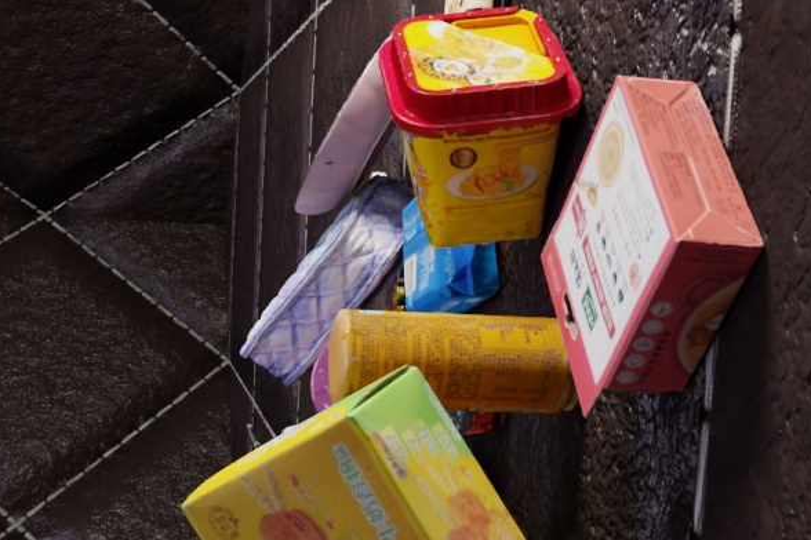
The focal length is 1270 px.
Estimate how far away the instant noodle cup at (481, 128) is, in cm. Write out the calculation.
Opposite edges: (481, 9), (479, 244)
Real size: about 15.0 cm
Apparent size = sqrt((481 - 479)^2 + (244 - 9)^2) = 235 px
Distance = focal length * real size / apparent size = 1270 * 15.0 / 235 = 81.1 cm
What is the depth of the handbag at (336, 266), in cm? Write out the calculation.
Opposite edges: (406, 184), (263, 369)
Real size: about 21.3 cm
Apparent size = sqrt((406 - 263)^2 + (369 - 184)^2) = 234 px
Distance = focal length * real size / apparent size = 1270 * 21.3 / 234 = 115.6 cm
